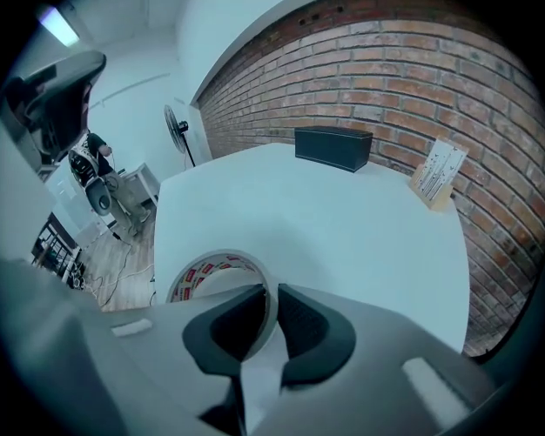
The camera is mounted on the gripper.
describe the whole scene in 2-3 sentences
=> A gripper with black fingers reaches over a white table next to a brick wall, with a tape roll at its fingertips. A dark rectangular box and a wooden stand holding a card sit toward the far side of the table. In the background on the left there's a fan and a person in a white-walled room.
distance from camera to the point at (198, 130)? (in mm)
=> 2126 mm.
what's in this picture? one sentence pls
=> A wrist camera view of a gripper at a roll of tape on a white table, with a dark box and a small card stand further back by a brick wall.
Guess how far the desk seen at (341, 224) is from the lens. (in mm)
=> 187 mm.
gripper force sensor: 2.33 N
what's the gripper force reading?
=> 2.33 N
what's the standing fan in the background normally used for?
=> It blows air to cool people or a room.
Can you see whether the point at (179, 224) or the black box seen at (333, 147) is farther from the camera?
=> The black box seen at (333, 147).
